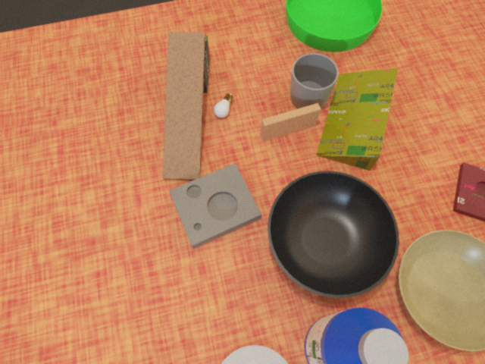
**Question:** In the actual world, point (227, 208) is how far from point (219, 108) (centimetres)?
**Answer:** Approx. 13.5 centimeters.

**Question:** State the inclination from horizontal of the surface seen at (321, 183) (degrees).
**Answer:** Approx. 62°.

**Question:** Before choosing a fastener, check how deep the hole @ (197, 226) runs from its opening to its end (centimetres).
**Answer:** Approx. 0.6 centimeters.

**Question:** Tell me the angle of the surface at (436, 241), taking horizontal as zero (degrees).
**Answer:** Approx. 49°.

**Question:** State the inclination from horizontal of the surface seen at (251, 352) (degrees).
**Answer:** Approx. 0°.

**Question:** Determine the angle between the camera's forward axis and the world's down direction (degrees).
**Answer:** Approx. 23°.

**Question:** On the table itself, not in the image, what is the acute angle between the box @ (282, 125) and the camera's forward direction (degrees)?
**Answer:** Approx. 72°.

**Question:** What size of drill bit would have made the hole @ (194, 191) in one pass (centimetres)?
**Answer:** Approx. 1.8 centimeters.

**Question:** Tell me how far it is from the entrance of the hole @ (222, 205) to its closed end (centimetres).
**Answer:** Approx. 0.8 centimeters.

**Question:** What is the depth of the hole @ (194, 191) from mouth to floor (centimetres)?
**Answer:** Approx. 0.6 centimeters.

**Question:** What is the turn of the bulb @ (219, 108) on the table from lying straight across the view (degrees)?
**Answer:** Approx. 64°.

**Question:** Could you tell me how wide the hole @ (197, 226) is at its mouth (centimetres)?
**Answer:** Approx. 0.9 centimeters.

